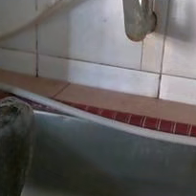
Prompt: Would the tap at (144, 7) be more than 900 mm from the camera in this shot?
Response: nope

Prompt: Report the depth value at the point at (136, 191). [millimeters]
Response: 501

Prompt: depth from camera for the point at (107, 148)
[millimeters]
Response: 491

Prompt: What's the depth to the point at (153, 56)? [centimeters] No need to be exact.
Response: 52

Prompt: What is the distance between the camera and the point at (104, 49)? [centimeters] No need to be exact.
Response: 54

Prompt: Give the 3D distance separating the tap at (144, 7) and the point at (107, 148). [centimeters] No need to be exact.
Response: 18

